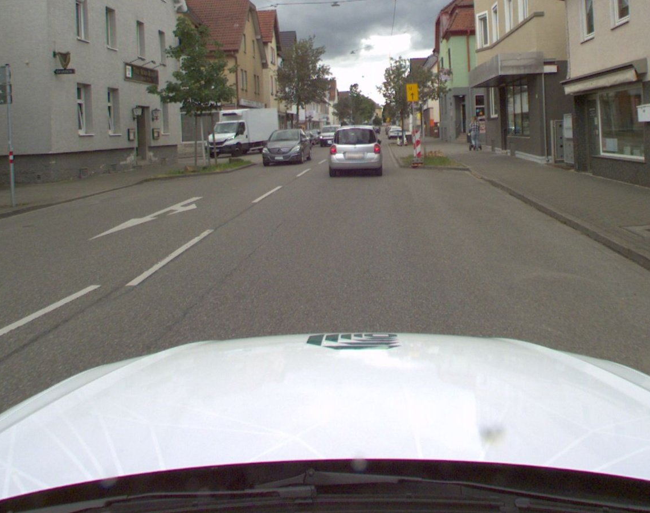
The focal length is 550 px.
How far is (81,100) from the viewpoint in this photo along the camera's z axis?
64.1 ft

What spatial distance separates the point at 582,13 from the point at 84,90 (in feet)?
54.1

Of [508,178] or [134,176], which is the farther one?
[134,176]

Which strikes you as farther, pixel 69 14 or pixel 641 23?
pixel 69 14

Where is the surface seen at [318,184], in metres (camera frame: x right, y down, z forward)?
(-0.15, -1.89, 14.54)

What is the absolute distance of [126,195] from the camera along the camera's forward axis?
14.1 metres

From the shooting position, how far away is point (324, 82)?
43.9m

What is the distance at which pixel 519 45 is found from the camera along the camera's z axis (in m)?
18.9

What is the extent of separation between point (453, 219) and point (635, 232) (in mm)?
2638

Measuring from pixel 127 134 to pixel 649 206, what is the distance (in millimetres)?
19786

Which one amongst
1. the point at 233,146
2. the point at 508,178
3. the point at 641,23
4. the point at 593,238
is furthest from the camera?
the point at 233,146

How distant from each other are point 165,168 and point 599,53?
676 inches

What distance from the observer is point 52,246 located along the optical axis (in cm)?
783

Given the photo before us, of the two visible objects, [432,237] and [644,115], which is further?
[644,115]

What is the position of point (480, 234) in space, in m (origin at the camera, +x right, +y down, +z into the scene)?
(2.11, -0.30, 7.51)

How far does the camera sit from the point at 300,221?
9.00m

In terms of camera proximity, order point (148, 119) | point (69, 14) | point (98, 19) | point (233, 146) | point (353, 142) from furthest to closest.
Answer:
point (233, 146) > point (148, 119) > point (98, 19) > point (69, 14) > point (353, 142)

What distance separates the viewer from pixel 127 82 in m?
22.3

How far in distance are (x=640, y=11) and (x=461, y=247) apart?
7.09 meters

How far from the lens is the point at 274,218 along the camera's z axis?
9.24m

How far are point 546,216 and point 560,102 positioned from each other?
33.6 ft

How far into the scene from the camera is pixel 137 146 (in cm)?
2477

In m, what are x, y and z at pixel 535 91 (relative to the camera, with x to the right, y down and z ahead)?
(7.05, -5.35, 17.47)
